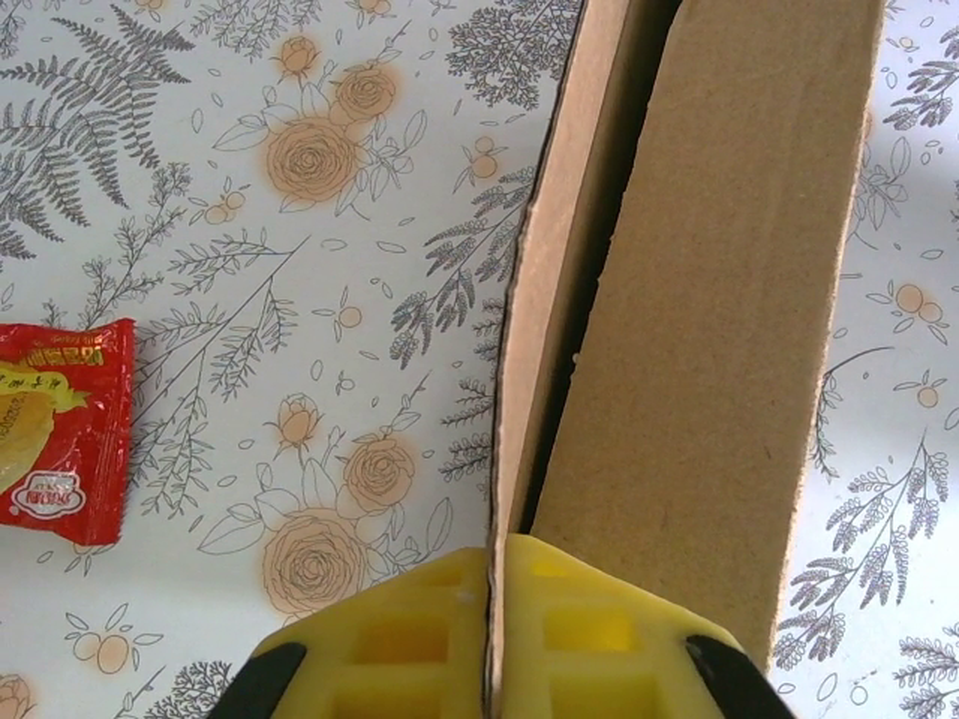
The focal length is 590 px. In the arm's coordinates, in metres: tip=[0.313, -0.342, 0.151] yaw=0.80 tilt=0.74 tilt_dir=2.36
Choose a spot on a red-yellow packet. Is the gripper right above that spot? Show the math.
Red-yellow packet: pixel (53, 435)
Where the gripper would land: (491, 552)
Offset right in the image: about -0.162 m
Offset up in the image: about 0.043 m
Image right, in the arm's axes = (cos(yaw), sin(yaw)) = (cos(0.80), sin(0.80)) = (0.697, 0.717)
Image up, in the arm's axes = (-sin(yaw), cos(yaw)) = (-0.717, 0.697)
Move = offset right * image right + offset up * image up = -0.162 * (0.697, 0.717) + 0.043 * (-0.717, 0.697) = (-0.144, -0.086) m
Target = tip + move = (0.313, -0.342) + (-0.144, -0.086) = (0.169, -0.428) m
Distance to move = sqrt((-0.144)^2 + (-0.086)^2) = 0.168 m
Lined up (within 0.02 m)? 0.168 >= 0.02, so no
